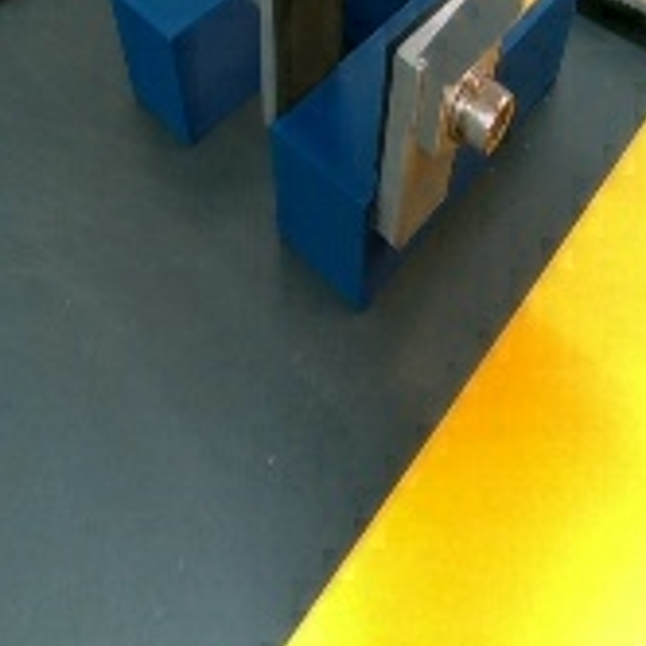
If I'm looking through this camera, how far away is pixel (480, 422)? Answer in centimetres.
around 10.1 centimetres

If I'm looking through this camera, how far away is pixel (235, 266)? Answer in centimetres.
around 16.5 centimetres

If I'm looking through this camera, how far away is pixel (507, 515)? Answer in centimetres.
around 9.4 centimetres

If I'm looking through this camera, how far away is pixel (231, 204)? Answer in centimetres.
around 17.6 centimetres

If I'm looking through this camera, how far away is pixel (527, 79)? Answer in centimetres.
around 18.3 centimetres

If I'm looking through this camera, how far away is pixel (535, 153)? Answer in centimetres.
around 18.4 centimetres

